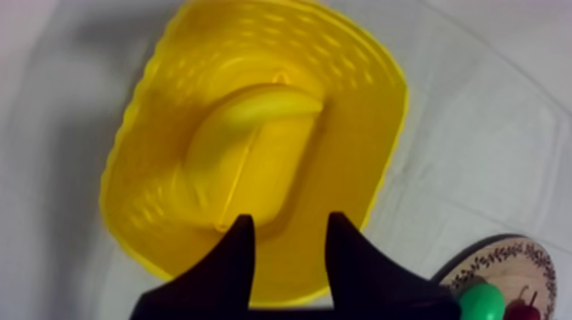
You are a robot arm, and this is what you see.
Not the pixel distance, the real one: how far is the surface at column 88, row 72 from the yellow basket at column 363, row 102 (centimetres)? 30
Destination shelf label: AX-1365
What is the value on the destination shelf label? The destination shelf label is AX-1365.
What is the depth value of the yellow basket at column 363, row 102 (centimetres)? 29
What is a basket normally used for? Holding or carrying items.
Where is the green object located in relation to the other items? The green object is on the round item with a patterned rim, next to a dark red object.
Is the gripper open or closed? The gripper is open.
